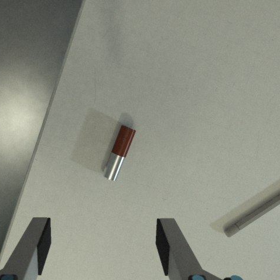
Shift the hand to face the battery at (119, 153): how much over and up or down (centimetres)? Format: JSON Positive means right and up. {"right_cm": 1.3, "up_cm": 1.8}
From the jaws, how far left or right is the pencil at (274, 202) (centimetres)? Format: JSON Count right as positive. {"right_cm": 18.2}
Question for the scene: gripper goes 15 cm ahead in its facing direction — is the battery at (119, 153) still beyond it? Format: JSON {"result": false}
